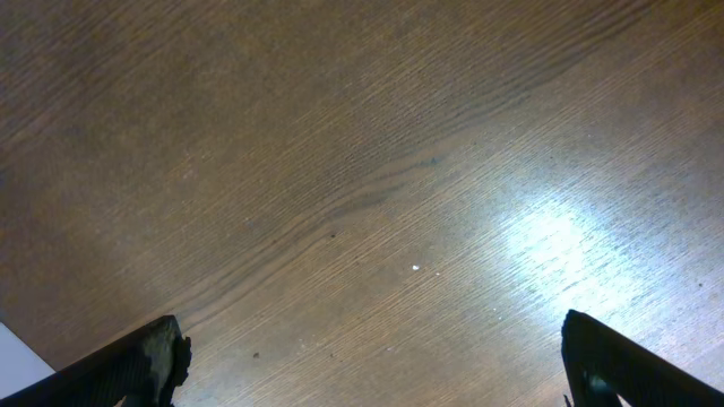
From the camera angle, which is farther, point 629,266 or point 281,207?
point 629,266

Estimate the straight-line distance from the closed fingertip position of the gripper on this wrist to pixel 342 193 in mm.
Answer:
179

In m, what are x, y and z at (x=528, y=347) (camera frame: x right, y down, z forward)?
(0.144, 0.124, 0.309)

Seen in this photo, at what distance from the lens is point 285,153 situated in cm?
26.0

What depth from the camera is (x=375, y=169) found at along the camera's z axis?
0.267 metres

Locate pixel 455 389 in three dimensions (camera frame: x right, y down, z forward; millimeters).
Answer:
(83, 161, 313)

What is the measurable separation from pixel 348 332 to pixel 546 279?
166 mm

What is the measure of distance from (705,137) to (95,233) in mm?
461

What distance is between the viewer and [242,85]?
24.9 cm

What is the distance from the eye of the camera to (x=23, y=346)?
0.905ft

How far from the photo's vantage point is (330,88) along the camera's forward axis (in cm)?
25.3

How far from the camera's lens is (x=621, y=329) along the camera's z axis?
1.024ft

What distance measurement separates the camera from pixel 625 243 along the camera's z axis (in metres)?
0.294

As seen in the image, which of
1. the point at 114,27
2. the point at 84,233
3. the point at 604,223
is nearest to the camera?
the point at 114,27

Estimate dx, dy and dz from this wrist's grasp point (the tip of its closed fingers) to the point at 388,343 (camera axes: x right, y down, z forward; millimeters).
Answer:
(24, 80, 204)

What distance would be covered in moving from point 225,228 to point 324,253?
0.244 feet

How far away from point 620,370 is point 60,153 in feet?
1.050

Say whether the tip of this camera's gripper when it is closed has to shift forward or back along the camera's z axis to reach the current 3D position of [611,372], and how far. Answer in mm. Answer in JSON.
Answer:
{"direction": "back", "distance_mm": 21}

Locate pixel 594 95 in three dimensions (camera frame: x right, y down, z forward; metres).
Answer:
(0.172, -0.078, 0.266)

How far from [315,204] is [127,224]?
5.36 inches

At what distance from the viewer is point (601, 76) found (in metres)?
0.263

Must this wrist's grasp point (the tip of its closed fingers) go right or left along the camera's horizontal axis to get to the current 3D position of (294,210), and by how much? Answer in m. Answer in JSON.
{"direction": "left", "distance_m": 0.047}

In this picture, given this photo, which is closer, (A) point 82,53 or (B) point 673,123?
(A) point 82,53

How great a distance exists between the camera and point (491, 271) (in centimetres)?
29.1

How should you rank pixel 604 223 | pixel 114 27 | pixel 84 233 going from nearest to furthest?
pixel 114 27 → pixel 84 233 → pixel 604 223

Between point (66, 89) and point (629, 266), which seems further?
point (629, 266)

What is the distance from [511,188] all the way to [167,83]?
0.839ft
